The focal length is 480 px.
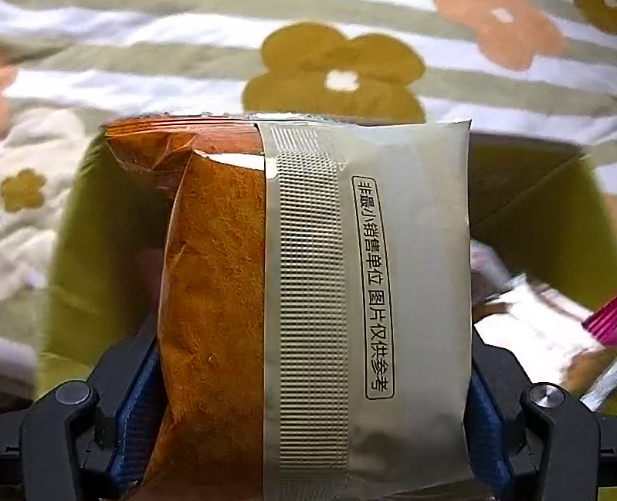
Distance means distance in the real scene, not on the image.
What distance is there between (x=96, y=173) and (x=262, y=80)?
0.473 metres

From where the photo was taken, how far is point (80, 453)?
2.69 inches

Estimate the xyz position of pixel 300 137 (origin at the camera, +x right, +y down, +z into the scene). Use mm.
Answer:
(-2, -23, 95)

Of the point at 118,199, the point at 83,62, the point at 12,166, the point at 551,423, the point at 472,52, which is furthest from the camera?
the point at 472,52

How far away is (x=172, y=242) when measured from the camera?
3.48 inches

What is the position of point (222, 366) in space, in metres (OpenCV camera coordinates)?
(-0.015, 0.020, 0.080)

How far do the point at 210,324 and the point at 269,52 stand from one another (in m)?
0.665

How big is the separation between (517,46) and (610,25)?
36.6 centimetres

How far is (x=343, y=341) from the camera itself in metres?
0.081

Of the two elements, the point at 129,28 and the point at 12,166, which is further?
the point at 129,28

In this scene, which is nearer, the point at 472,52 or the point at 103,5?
the point at 103,5

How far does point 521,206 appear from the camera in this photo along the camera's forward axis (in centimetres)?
32.4

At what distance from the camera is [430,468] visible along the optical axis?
0.081m

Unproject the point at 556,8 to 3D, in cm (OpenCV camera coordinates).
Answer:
(55.2, -51.4, 84.4)

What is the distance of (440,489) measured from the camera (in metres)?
0.086

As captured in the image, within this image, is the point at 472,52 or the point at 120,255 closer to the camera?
the point at 120,255

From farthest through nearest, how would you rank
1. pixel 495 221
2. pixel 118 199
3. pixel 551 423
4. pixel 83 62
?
pixel 83 62 > pixel 495 221 > pixel 118 199 > pixel 551 423

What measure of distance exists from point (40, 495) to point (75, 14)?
79.6 centimetres

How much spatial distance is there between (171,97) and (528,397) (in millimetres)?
634

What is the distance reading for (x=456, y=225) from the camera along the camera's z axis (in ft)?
0.299

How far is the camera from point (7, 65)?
58.6 cm

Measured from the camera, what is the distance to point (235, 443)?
0.077 m

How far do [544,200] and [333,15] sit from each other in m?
0.561
